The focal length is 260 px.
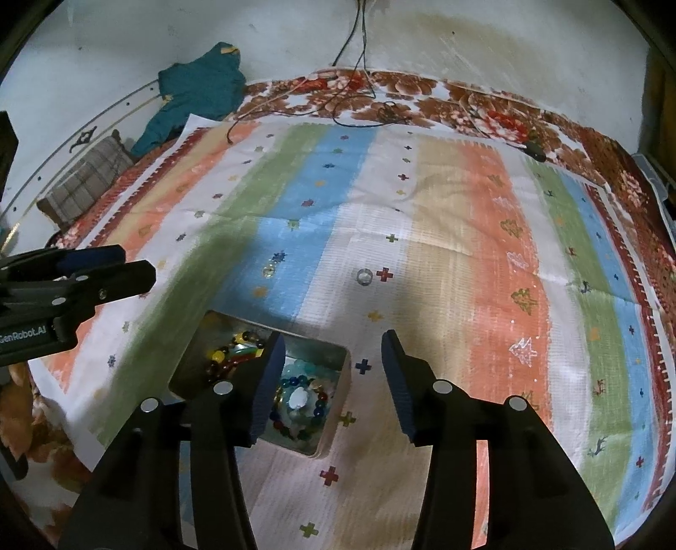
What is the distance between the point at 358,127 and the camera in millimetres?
569

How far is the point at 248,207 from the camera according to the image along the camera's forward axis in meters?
0.41

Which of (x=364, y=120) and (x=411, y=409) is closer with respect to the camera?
(x=411, y=409)

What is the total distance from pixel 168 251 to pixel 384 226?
34.2cm

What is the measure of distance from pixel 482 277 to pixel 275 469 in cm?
31.7

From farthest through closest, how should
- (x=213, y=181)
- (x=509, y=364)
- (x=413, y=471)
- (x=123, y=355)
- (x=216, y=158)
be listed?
(x=216, y=158)
(x=213, y=181)
(x=123, y=355)
(x=509, y=364)
(x=413, y=471)

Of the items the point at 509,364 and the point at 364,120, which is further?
the point at 364,120

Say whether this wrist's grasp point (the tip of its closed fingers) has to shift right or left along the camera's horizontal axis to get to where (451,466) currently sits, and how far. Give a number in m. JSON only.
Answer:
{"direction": "right", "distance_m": 0.027}

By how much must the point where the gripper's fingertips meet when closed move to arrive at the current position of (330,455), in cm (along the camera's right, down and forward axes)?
(-0.8, 12.3, 6.3)

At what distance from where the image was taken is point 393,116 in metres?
0.61

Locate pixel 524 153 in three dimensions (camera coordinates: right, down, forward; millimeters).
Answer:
(484, -318, 490)

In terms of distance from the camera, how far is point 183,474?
0.549ft

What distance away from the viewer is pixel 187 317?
0.28m

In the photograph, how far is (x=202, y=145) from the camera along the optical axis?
0.60 meters

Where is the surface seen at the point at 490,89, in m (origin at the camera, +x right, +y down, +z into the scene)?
(0.530, -0.647, 0.609)

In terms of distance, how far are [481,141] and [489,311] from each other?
1.624ft

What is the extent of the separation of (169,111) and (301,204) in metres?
0.75

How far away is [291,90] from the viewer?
73.6 centimetres

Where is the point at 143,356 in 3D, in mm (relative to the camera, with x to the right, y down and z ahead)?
(-245, 102, 250)

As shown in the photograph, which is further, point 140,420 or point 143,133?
point 143,133

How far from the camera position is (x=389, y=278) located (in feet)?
1.00

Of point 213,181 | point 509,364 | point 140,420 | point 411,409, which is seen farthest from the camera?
point 213,181

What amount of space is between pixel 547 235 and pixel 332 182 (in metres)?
0.39

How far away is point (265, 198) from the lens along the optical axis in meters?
0.42

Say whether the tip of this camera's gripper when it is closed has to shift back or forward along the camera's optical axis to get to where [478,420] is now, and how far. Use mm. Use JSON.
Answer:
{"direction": "back", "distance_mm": 64}

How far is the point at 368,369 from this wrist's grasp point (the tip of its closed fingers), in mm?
131

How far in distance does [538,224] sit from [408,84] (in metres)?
0.64
